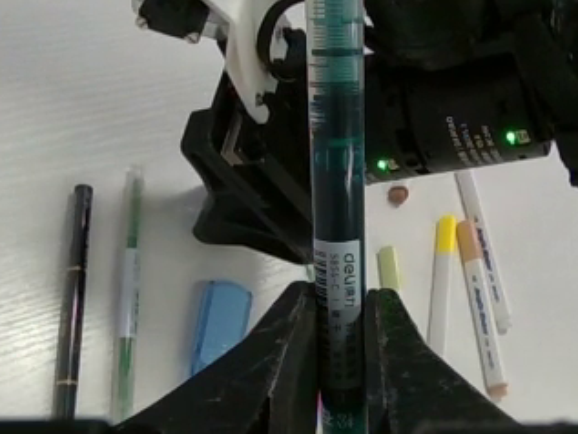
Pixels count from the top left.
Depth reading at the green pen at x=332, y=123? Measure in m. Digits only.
0.125
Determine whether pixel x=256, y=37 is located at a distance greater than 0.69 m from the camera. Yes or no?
No.
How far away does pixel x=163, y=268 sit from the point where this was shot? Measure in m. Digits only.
0.395
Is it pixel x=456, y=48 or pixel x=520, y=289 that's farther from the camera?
pixel x=520, y=289
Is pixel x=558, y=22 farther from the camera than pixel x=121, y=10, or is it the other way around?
pixel x=121, y=10
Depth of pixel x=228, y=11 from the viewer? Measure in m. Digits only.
0.265
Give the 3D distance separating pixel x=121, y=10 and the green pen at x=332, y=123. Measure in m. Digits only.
0.370
